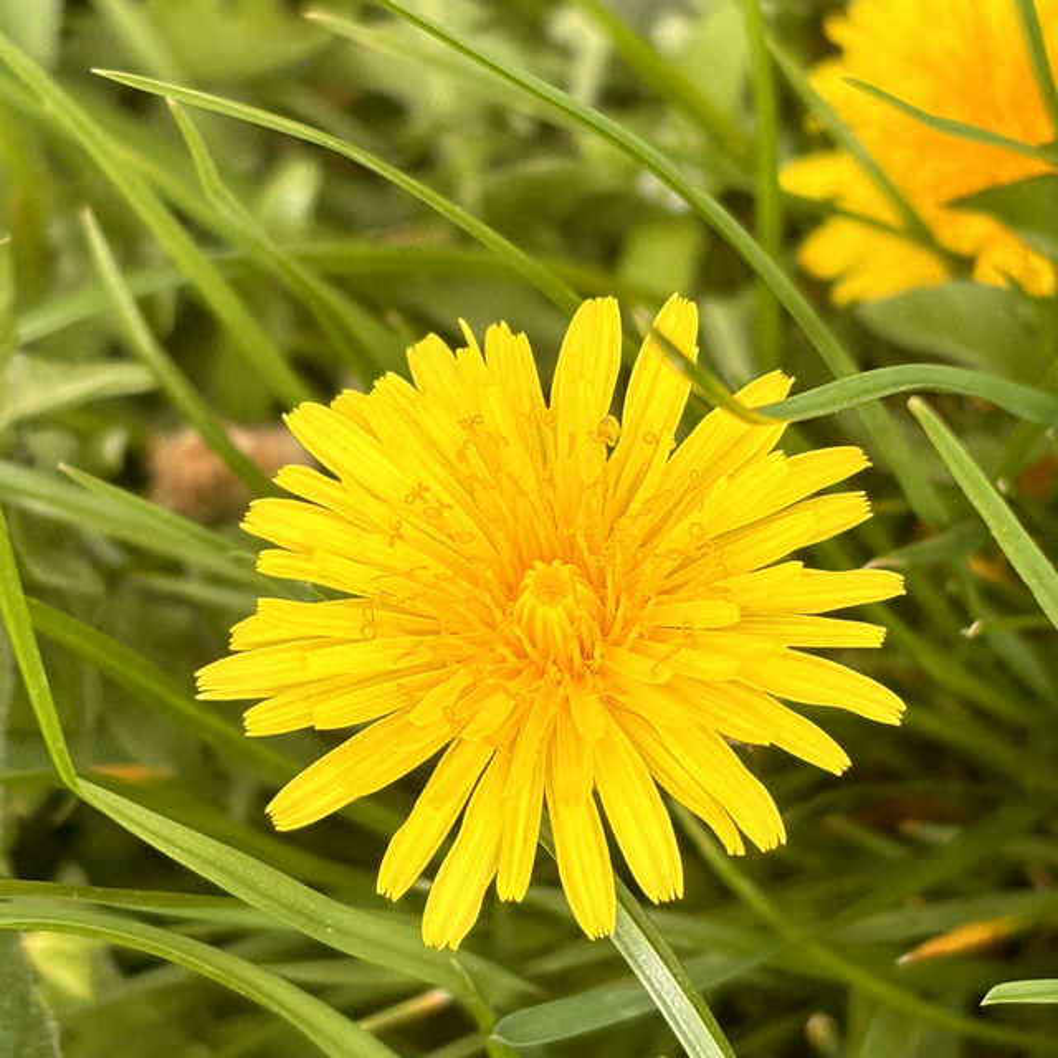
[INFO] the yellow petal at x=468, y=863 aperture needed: 0.3 centimetres
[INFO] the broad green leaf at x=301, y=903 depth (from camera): 10.4 centimetres
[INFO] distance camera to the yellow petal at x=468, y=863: 10.2 centimetres
